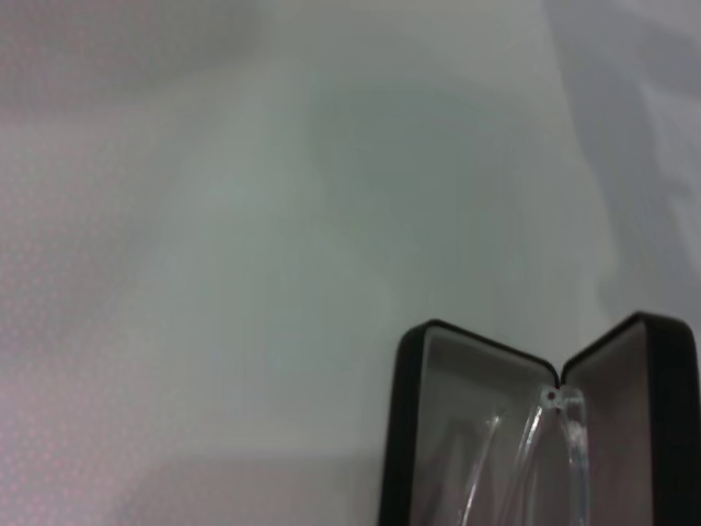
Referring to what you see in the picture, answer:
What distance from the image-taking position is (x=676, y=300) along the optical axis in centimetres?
31.5

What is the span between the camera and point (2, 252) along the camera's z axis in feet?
0.595

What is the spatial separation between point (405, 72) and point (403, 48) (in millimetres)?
11

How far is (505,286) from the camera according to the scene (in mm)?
264

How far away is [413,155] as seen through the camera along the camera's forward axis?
0.258m

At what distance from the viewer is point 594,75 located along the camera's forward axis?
0.327m

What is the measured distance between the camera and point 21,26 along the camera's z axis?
0.199 m

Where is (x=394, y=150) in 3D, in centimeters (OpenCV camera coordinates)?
(1.4, -4.4, 25.4)

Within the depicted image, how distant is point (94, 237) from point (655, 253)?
24.9cm

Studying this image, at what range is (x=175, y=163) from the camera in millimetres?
212

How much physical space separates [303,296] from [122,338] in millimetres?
58

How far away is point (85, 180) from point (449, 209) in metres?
0.132

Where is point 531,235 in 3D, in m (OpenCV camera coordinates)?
(0.073, -0.012, 0.280)

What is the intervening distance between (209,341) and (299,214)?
54 mm

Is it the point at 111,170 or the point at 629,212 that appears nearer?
the point at 111,170

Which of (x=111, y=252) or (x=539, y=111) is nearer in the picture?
(x=111, y=252)

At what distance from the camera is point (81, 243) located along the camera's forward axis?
0.192m

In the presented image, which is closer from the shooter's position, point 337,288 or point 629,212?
point 337,288

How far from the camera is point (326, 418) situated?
0.701 ft

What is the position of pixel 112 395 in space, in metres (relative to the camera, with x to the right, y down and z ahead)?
(-0.068, 0.036, 0.186)

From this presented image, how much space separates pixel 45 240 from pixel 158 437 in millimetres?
64
